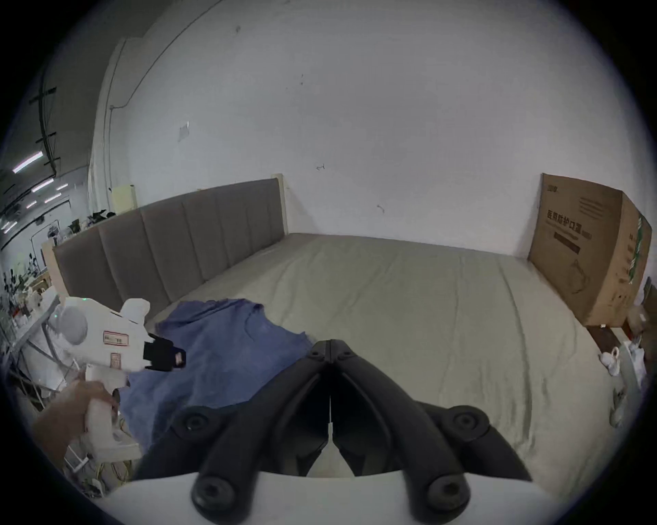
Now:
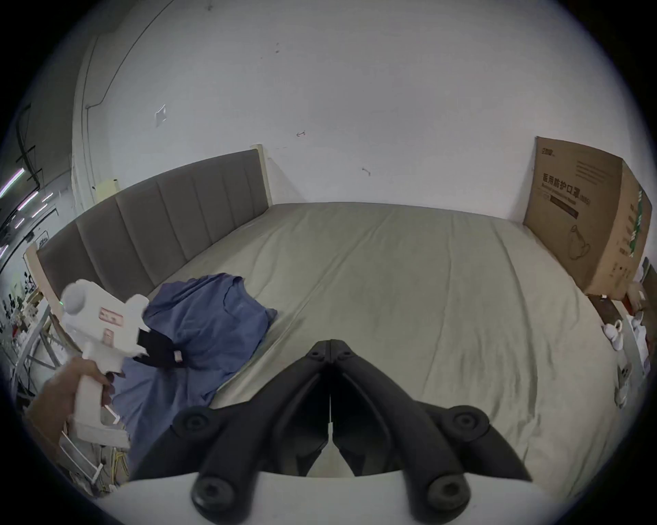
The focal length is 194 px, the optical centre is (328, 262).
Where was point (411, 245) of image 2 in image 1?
[422, 282]
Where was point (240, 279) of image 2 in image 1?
[261, 307]
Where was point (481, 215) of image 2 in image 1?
[487, 252]
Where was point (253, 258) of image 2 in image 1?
[272, 287]
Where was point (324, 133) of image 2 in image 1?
[343, 168]
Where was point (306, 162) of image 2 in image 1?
[324, 195]
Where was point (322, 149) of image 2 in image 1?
[340, 183]
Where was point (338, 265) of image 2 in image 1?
[354, 300]
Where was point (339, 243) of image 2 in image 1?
[355, 278]
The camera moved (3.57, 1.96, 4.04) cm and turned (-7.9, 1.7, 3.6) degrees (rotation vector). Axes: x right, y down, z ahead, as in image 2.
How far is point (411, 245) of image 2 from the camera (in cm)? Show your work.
In image 1: (422, 282)
Lens distortion: too large to triangulate
Estimated depth: about 56.3 cm
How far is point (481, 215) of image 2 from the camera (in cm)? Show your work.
In image 1: (487, 252)
Lens distortion: too large to triangulate
Estimated depth: about 75.0 cm
